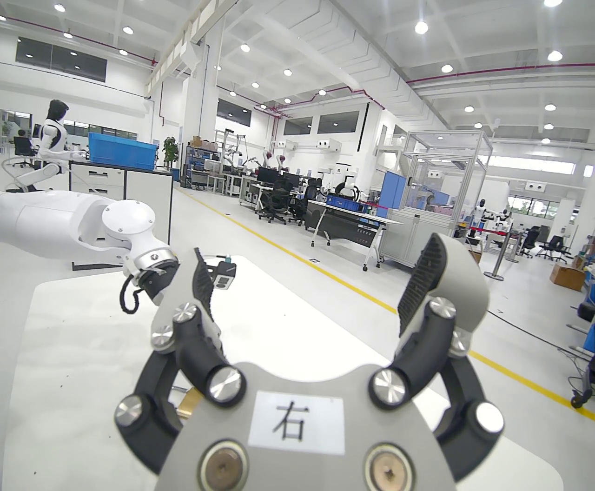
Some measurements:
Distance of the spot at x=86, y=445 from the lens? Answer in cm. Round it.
24cm
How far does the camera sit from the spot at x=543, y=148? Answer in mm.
4731mm
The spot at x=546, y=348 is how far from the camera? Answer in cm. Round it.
182cm
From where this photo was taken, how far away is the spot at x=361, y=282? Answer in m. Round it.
2.67m
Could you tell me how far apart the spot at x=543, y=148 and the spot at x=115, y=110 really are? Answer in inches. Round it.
408in
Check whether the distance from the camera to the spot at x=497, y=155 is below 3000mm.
No
